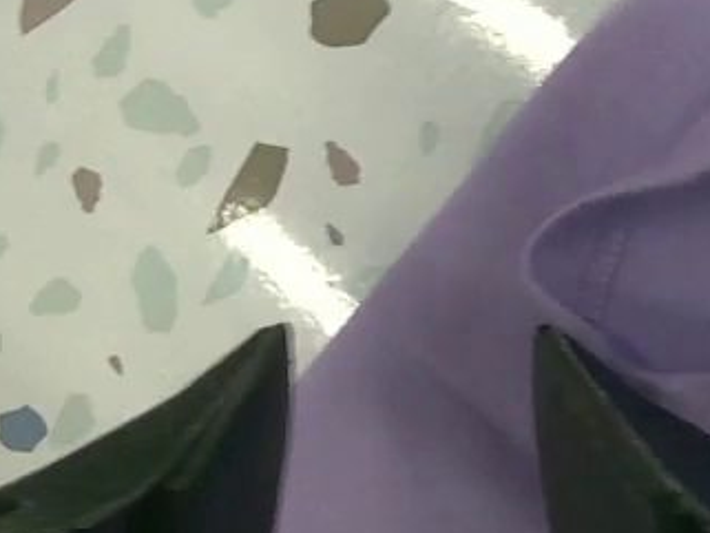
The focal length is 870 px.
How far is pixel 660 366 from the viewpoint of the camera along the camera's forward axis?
160 mm

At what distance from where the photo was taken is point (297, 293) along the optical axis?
20.0cm

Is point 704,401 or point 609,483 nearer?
point 609,483

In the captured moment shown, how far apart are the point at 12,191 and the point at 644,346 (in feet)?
0.53

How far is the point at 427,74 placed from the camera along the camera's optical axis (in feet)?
0.61

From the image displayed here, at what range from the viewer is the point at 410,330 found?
185 mm

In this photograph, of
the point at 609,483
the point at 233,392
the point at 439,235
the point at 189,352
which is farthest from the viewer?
the point at 189,352

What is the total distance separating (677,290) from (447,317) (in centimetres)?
4.7

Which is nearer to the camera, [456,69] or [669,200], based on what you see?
[669,200]

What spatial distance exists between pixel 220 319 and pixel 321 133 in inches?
1.97

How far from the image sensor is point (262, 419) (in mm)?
121

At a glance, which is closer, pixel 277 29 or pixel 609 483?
pixel 609 483

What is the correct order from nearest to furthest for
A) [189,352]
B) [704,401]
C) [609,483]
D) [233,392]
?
[609,483]
[233,392]
[704,401]
[189,352]

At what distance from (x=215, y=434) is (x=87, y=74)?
14.7 cm

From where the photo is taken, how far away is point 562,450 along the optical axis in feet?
0.38

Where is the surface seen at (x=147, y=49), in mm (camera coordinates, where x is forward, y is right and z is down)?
(211, -50, -52)

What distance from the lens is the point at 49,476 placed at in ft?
0.28

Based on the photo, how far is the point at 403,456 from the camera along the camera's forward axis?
188 millimetres

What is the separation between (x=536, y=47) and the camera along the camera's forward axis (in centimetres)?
17.6

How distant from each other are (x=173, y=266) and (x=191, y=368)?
25 millimetres

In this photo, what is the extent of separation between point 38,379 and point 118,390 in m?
0.02

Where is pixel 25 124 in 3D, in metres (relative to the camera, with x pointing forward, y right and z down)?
(0.226, -0.084, -0.036)

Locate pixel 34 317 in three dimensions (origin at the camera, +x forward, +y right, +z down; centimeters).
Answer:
(22.8, -8.1, 1.3)
